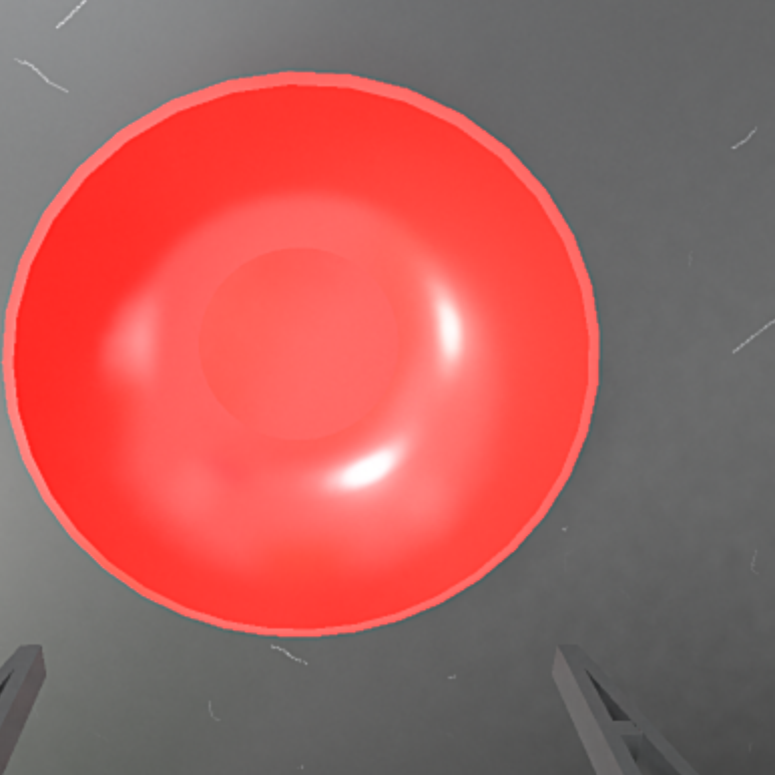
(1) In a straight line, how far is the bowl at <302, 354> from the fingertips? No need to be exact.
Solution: Around 0.18 m, I'd say.
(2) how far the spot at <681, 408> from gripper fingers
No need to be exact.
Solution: Estimated at 0.25 m.
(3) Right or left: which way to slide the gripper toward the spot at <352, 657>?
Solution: Going by the photo, right.
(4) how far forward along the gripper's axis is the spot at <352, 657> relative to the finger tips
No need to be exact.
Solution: Around 0.18 m to go.
